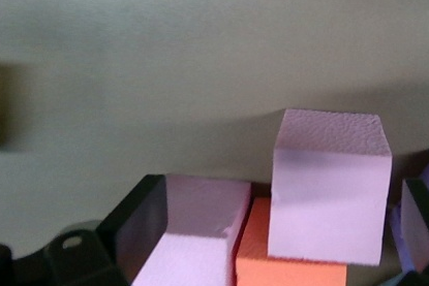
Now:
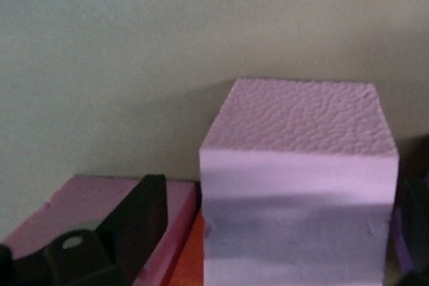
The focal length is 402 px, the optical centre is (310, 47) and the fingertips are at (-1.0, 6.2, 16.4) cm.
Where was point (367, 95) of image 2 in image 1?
[374, 122]
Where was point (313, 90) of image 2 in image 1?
[338, 117]
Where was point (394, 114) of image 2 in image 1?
[392, 137]
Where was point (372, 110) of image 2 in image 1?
[377, 131]
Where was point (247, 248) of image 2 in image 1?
[297, 215]
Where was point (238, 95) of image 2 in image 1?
[289, 119]
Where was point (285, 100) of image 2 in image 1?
[321, 123]
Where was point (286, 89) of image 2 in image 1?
[320, 116]
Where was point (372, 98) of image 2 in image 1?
[377, 124]
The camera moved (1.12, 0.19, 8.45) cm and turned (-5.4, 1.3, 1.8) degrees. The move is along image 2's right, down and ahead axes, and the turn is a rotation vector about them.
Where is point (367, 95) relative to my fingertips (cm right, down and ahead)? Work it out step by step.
Same point in image 1: (374, 122)
Lens distortion: small
Corrected for the turn = (374, 122) rotated by (5.4, -1.3, -1.8) degrees = (366, 81)
Parallax in y = 81 - 95 = -14 px
Pixels from centre = 81 - 47 = 34 px
Depth = (focal length · move down - pixels from centre · move ahead) / parallax = (402 · 0.19 - 34 · 8.45) / (-14) = (76.38 - 287.3) / (-14) = -210.92 / (-14) = 15.1 cm
Right of the camera = (x - centre x) · depth / focal length = (367 - 310) · 15.1 / 402 = 2.1 cm
Down from the camera = (y - centre y) · depth / focal length = (95 - 47) · 15.1 / 402 = 1.8 cm
From the fingertips = (right, down, depth) - fingertips = (2.1, 1.8, 15.1) - (-1.0, 6.2, 16.4) = (3.1, -4.4, -1.3) cm
Between the fingers? no
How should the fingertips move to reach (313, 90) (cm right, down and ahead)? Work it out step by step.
Same point in image 1: (338, 117)
Lens distortion: small
Corrected for the turn = (338, 117) rotated by (5.4, -1.3, -1.8) degrees = (330, 78)
Parallax in x = 330 - 313 = 17 px
Pixels from centre = 330 - 310 = 20 px
Depth = (focal length · move right - pixels from centre · move ahead) / parallax = (402 · 1.12 - 20 · 8.45) / 17 = (450.24 - 169) / 17 = 281.24 / 17 = 16.5 cm
Right of the camera = (x - centre x) · depth / focal length = (313 - 310) · 16.5 / 402 = 0.1 cm
Down from the camera = (y - centre y) · depth / focal length = (90 - 47) · 16.5 / 402 = 1.8 cm
From the fingertips = (right, down, depth) - fingertips = (0.1, 1.8, 16.5) - (-1.0, 6.2, 16.4) = (1.1, -4.4, 0.1) cm
Between the fingers? no
